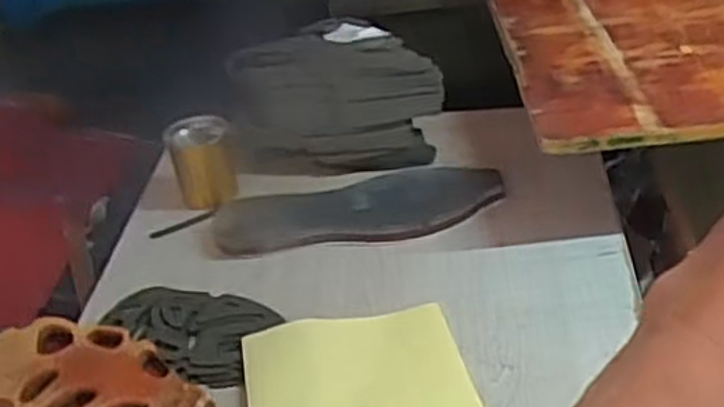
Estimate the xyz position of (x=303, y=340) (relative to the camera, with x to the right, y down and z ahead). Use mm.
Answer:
(-57, 133, 846)

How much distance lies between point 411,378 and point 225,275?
0.889 ft

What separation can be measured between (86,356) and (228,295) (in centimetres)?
21.7

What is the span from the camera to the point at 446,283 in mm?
907

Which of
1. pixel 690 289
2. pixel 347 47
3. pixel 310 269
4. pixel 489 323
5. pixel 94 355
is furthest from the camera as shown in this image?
pixel 347 47

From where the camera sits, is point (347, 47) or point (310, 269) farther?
point (347, 47)

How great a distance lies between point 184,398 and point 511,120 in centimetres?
67.2

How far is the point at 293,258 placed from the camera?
38.43 inches

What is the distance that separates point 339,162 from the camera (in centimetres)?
111.4

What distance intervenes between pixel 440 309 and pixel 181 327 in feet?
0.868

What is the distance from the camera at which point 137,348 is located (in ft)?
2.423

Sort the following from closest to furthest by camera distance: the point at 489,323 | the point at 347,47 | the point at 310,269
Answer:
the point at 489,323 → the point at 310,269 → the point at 347,47

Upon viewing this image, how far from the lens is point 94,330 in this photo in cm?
77.2

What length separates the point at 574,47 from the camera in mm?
1035

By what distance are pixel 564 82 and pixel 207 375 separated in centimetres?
49.5

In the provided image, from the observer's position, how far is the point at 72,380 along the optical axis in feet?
2.356

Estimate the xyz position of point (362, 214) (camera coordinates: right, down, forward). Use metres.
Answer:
(0.001, 0.013, 0.995)

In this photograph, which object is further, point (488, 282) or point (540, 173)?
point (540, 173)

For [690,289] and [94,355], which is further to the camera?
[94,355]

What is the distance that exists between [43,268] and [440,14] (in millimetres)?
982

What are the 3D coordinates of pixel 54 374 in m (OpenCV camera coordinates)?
(-0.254, 0.142, 0.726)

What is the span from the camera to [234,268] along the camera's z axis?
3.215ft

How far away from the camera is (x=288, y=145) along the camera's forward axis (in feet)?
3.600
